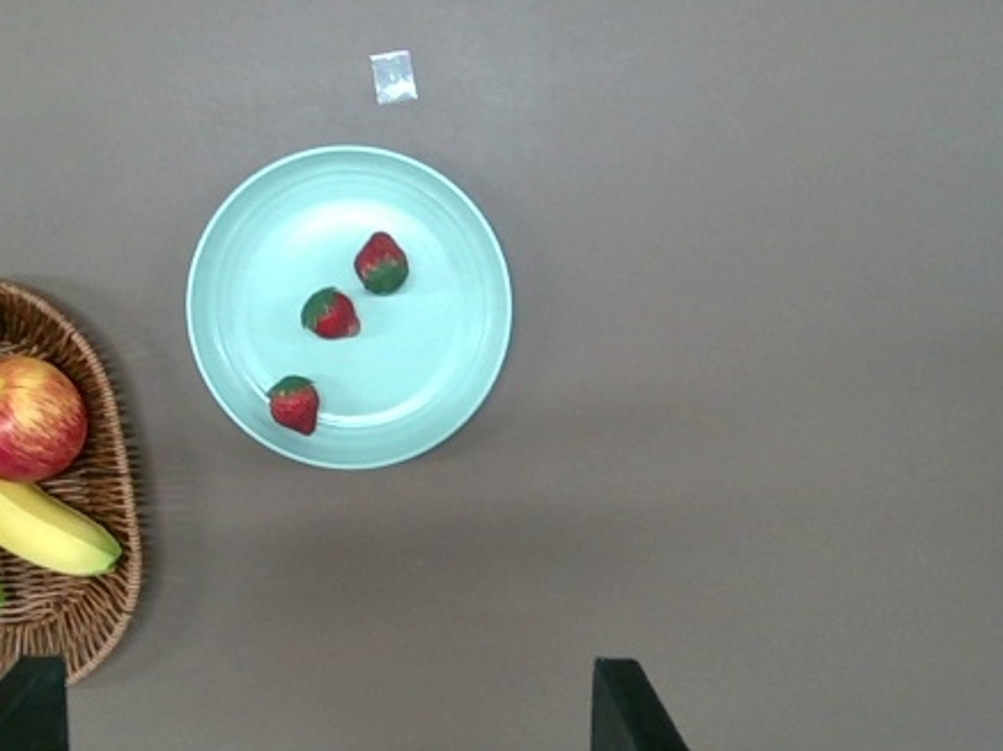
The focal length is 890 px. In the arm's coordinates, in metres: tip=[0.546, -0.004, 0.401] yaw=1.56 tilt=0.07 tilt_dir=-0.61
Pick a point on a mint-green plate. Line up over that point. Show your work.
Mint-green plate: pixel (398, 386)
Going straight down, the gripper lands at: (397, 346)
Gap right in the image ≈ 0.000 m
Gap up in the image ≈ -0.026 m
Image right, in the arm's axes = (cos(yaw), sin(yaw)) = (cos(1.56), sin(1.56)) = (0.011, 1.000)
Image up, in the arm's axes = (-sin(yaw), cos(yaw)) = (-1.000, 0.011)
Move = gap right × image right + gap up × image up = 0.000 × (0.011, 1.000) + (-0.026) × (-1.000, 0.011) = (0.026, 0.000) m
Goal = tip + move = (0.546, -0.004) + (0.026, 0.000) = (0.572, -0.004) m
Length of the move = √(0.026² + 0.000²) = 0.026 m
Lined up to begin with (within 0.02 m)? 0.026 ≥ 0.02, so no
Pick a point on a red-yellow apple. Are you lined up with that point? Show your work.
Red-yellow apple: pixel (17, 416)
Going straight down, the gripper lands at: (397, 346)
Gap right in the image ≈ -0.217 m
Gap up in the image ≈ -0.027 m
Image right, in the arm's axes = (cos(yaw), sin(yaw)) = (cos(1.56), sin(1.56)) = (0.011, 1.000)
Image up, in the arm's axes = (-sin(yaw), cos(yaw)) = (-1.000, 0.011)
Move = gap right × image right + gap up × image up = -0.217 × (0.011, 1.000) + (-0.027) × (-1.000, 0.011) = (0.025, -0.217) m
Goal = tip + move = (0.546, -0.004) + (0.025, -0.217) = (0.571, -0.221) m
Length of the move = √(0.025² + (-0.217)²) = 0.218 m
Lined up (within 0.02 m)? 0.218 ≥ 0.02, so no
